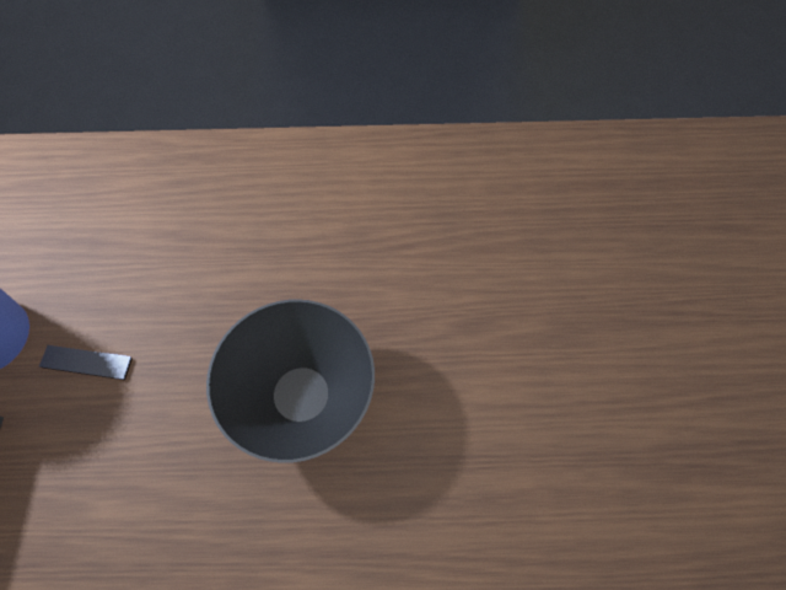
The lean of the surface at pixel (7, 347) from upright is 5 degrees.
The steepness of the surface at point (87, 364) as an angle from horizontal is 0 degrees.
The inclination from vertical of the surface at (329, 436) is 34 degrees.
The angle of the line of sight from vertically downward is 24 degrees.
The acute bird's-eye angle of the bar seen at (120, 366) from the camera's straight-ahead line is 81 degrees.
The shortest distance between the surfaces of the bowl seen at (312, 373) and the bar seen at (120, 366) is 3.6 inches.
